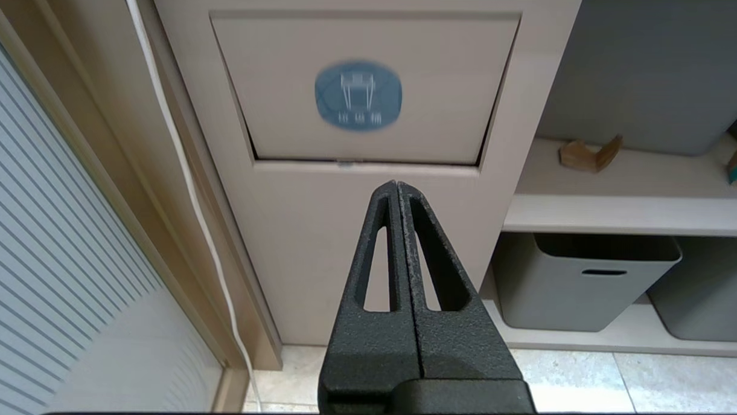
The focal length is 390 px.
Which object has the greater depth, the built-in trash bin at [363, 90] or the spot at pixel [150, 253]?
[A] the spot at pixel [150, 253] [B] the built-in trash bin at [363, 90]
[A] the spot at pixel [150, 253]
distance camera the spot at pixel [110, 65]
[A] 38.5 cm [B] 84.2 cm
[A] 38.5 cm
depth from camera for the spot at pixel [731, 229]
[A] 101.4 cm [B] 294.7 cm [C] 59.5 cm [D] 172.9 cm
[C] 59.5 cm
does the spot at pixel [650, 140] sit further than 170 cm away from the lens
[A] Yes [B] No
[B] No
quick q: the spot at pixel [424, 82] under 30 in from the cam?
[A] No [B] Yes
[B] Yes
